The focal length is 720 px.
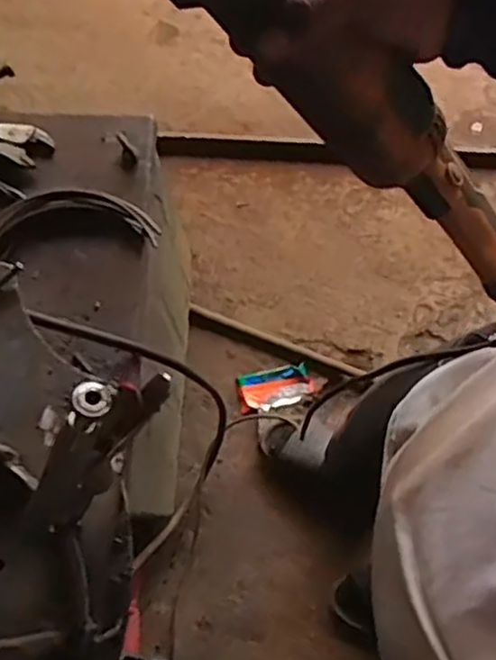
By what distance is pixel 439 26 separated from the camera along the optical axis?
37.5cm

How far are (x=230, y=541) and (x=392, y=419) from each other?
2.590 ft

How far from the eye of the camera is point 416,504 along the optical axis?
13.31 inches

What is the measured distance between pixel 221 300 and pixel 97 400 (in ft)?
3.517

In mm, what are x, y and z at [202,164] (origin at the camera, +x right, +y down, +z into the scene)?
(-85, -320, 1417)

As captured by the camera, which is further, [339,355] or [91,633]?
[339,355]

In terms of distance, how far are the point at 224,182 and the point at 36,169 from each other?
22.95 inches

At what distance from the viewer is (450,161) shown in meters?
0.448

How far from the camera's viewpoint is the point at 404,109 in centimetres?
40.2

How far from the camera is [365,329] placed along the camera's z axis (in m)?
1.340

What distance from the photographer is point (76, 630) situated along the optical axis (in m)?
0.433

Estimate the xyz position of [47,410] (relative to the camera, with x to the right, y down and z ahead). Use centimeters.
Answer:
(-13.3, 5.4, 48.8)

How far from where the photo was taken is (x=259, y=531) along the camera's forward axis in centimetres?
124.5

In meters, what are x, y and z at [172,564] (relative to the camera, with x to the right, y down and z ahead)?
(-0.127, 0.405, 1.236)

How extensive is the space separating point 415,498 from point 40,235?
637mm

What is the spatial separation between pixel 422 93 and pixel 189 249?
0.968m

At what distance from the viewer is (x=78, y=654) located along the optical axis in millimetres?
426

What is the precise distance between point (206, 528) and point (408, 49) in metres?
1.013

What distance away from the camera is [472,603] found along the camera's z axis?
0.282 metres
